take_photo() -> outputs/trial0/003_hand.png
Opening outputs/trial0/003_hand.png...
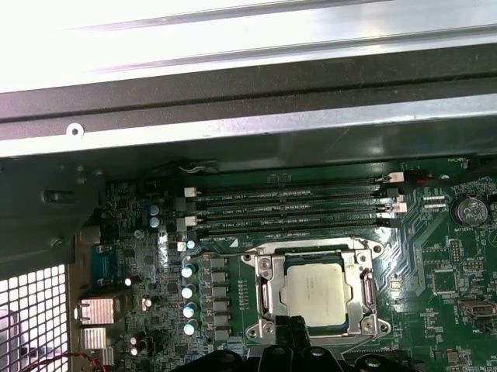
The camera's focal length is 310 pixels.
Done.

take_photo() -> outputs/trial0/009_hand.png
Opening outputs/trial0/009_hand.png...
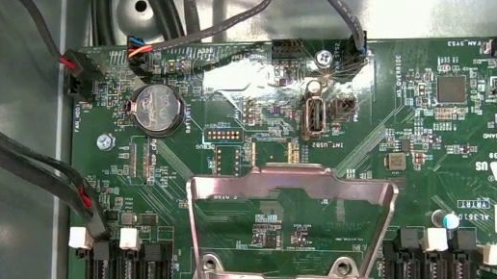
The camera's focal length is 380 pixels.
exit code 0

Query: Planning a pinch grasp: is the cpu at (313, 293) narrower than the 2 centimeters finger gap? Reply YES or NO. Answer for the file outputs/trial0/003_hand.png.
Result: NO
